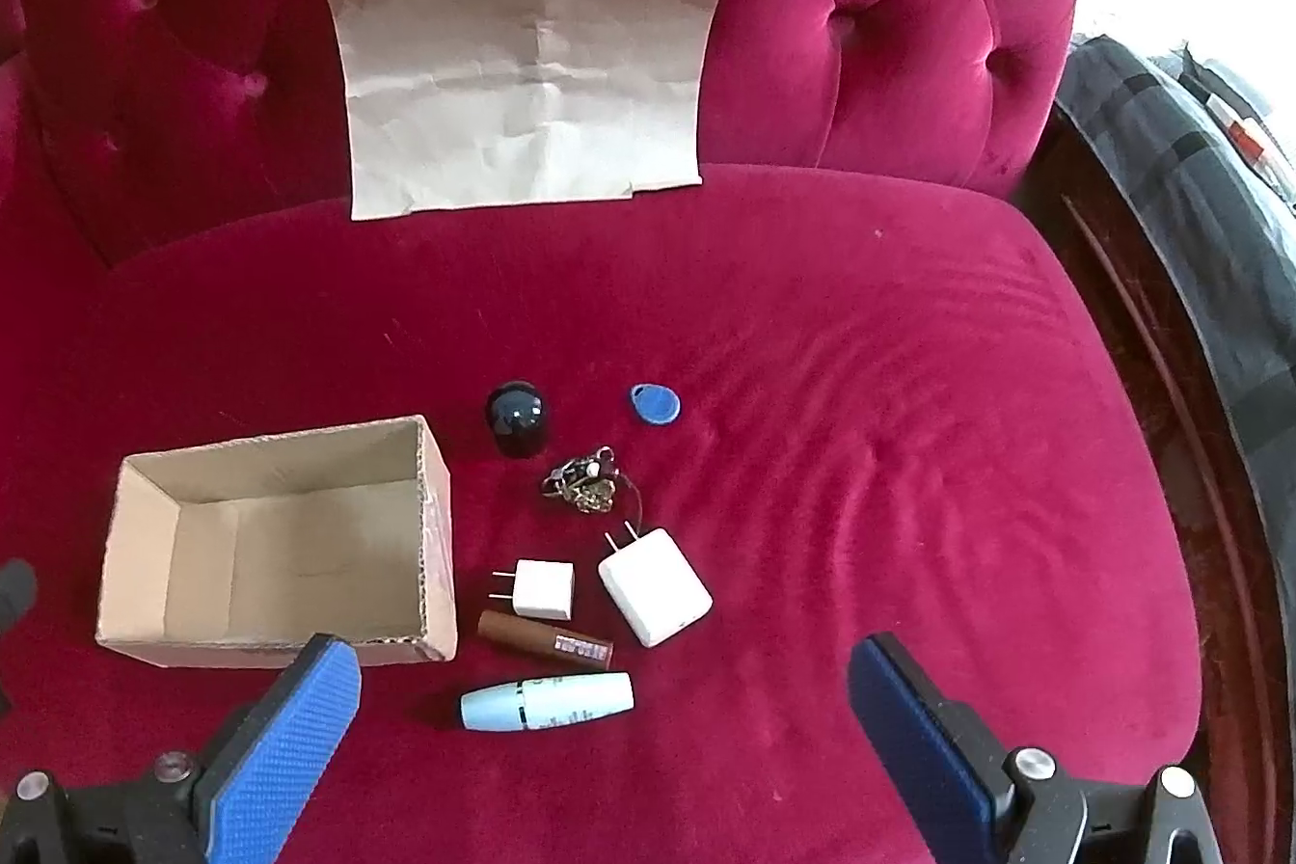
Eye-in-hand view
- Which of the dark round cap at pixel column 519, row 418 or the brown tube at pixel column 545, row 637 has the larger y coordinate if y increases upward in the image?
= the dark round cap
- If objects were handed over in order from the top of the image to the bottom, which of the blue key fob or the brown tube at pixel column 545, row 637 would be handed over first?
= the blue key fob
